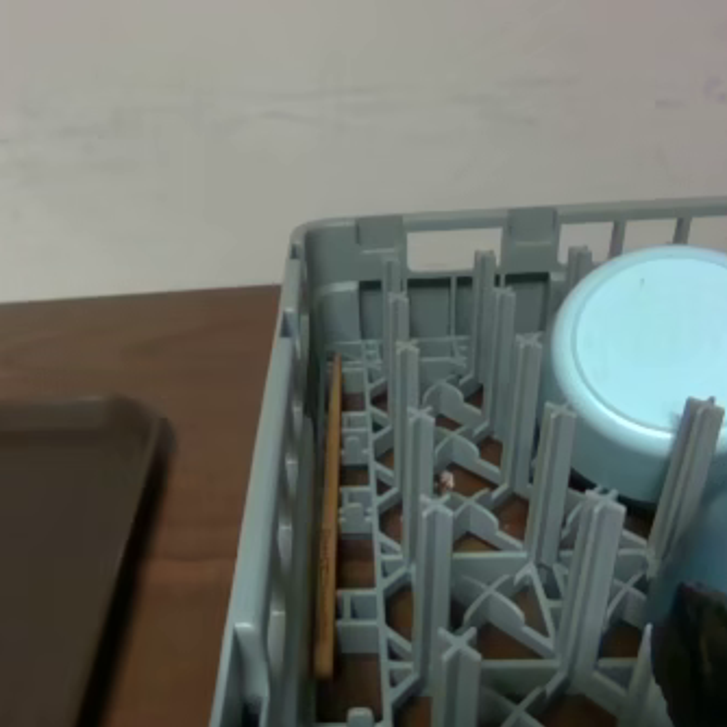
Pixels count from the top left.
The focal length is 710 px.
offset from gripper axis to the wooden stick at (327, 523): 1.1 cm right, 11.7 cm down
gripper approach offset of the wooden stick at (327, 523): 19.5 cm
